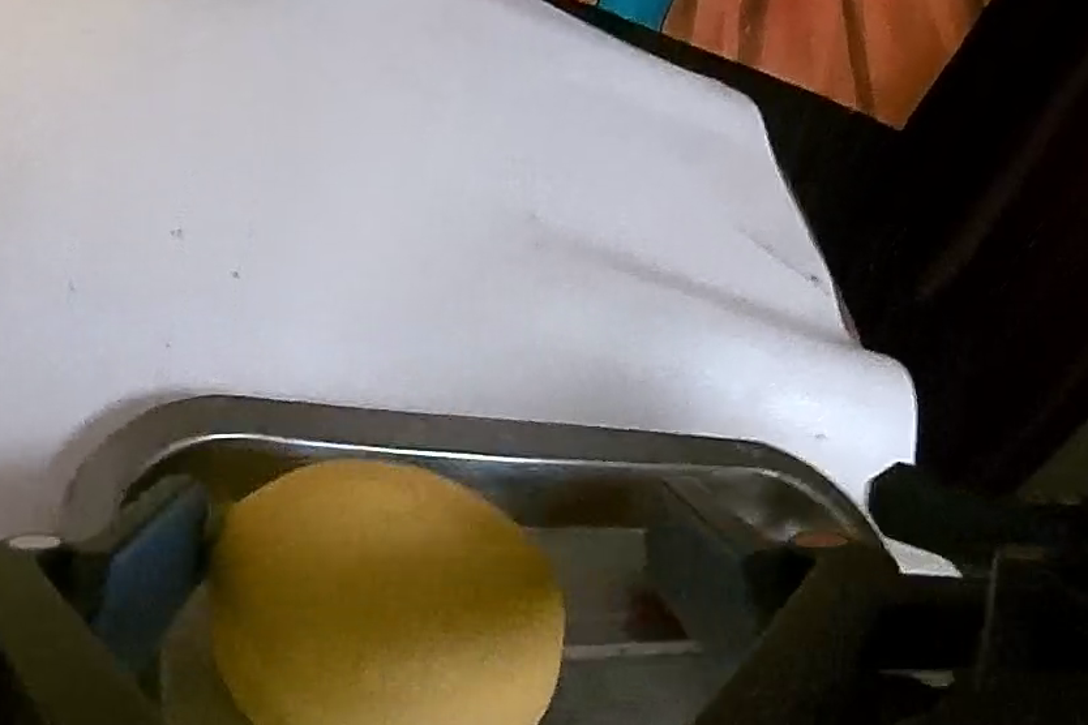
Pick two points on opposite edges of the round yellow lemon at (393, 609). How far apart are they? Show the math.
Physical size ≈ 5.4 cm
Edge pixels: (211, 609), (564, 609)
Size in pixels = 564 - 211 = 353 px
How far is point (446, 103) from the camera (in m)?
0.37
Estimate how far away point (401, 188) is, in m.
0.32
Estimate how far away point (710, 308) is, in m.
0.32
